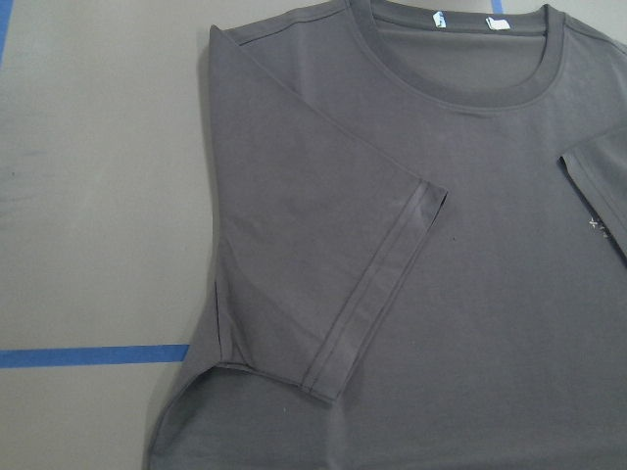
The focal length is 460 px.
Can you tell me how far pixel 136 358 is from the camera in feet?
0.89

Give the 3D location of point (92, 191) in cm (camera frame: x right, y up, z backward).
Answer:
(-14.5, 3.0, -29.9)

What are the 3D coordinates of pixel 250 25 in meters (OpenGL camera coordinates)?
(-0.051, 0.168, -0.362)

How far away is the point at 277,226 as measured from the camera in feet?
1.02

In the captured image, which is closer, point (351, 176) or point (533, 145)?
point (351, 176)

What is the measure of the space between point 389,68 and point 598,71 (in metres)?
0.20

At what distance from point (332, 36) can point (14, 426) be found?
1.134 feet

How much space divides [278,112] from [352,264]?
12.8 centimetres

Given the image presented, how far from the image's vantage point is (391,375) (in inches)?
11.45

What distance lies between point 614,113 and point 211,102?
342 mm

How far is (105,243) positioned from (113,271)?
0.78 inches

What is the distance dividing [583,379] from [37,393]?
34.5cm

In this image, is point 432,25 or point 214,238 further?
point 432,25

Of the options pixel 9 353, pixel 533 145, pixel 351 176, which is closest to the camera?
pixel 9 353

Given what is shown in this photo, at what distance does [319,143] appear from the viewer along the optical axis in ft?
1.11

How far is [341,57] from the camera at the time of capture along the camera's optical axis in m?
0.37

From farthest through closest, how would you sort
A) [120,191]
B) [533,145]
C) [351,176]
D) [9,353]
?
[533,145], [351,176], [120,191], [9,353]

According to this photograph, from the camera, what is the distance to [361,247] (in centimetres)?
31.6

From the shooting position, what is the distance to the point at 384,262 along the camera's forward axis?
0.32 m

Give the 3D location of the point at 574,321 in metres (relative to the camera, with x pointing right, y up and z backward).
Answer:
(0.186, -0.060, -0.324)

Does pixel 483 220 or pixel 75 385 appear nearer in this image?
pixel 75 385

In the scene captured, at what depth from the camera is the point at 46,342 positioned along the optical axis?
10.48 inches

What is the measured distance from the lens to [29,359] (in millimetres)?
262
